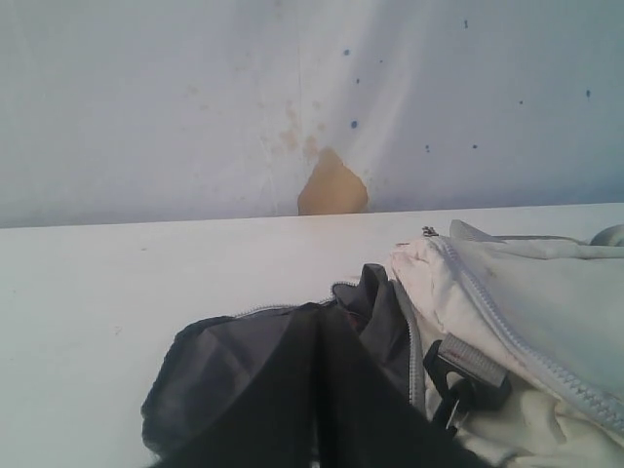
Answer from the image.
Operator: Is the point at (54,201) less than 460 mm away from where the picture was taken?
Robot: No
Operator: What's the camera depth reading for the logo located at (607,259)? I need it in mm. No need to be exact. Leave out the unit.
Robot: Not found
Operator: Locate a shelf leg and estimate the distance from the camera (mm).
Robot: No shelf leg in this image
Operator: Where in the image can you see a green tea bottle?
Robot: Not in the image
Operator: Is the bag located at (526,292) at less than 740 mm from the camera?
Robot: Yes
